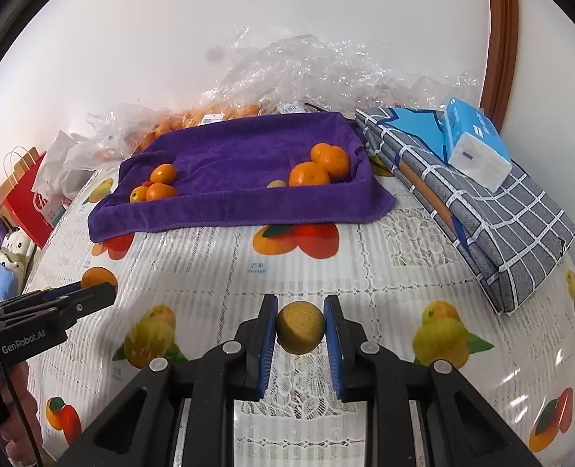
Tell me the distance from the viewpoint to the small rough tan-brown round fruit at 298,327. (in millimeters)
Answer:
Around 101 mm.
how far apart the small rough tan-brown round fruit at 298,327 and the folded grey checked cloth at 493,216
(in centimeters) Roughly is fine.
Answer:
roughly 25 cm
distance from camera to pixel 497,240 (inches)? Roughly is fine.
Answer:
6 in, roughly.
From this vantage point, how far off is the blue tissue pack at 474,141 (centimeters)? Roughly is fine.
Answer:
Roughly 21 cm from the viewpoint.
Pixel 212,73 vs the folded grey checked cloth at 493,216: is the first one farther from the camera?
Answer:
yes
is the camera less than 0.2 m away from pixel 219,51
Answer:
no
